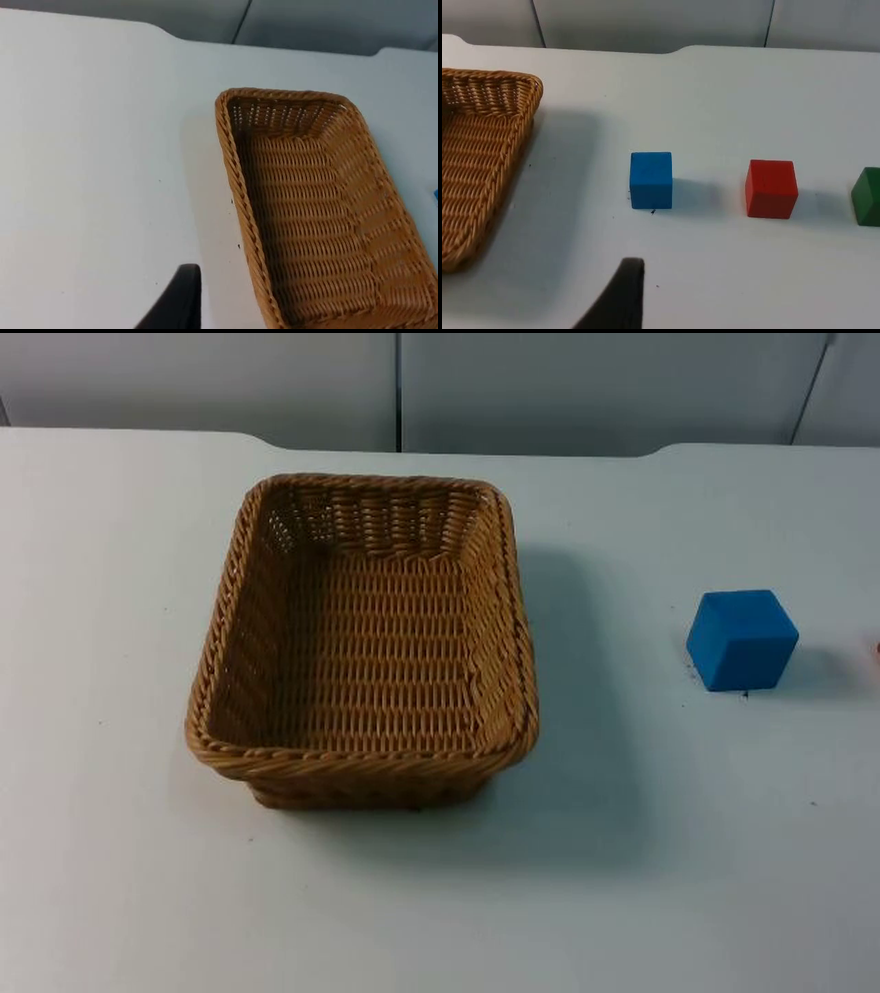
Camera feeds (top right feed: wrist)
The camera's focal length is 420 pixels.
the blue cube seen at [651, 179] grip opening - 1.9in.
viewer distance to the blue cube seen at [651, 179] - 18.5in.
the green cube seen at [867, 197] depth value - 18.3in.
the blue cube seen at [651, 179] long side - 2.7in.
